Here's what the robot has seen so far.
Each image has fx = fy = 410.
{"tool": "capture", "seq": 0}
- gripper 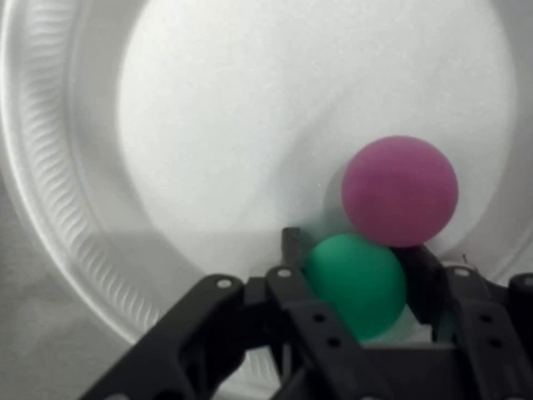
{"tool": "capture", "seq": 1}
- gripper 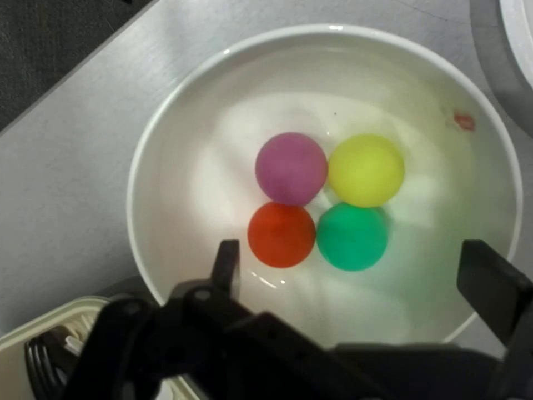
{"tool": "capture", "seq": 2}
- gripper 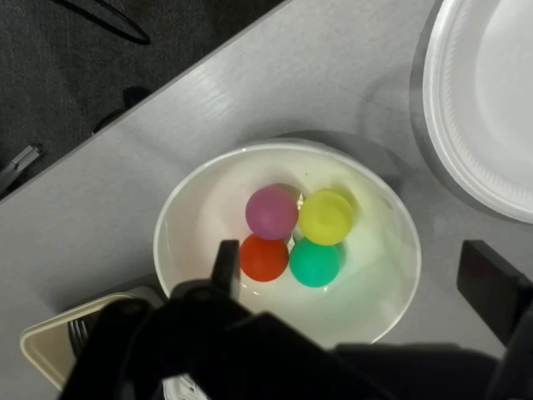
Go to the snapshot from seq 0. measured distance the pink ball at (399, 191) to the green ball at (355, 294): 0.039 m
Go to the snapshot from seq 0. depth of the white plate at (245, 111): 0.163 m
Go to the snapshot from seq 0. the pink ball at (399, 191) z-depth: 0.134 m
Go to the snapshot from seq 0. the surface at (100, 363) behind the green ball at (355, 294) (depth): 0.060 m
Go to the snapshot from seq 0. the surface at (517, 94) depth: 0.154 m
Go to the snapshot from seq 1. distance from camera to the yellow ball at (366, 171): 0.208 m
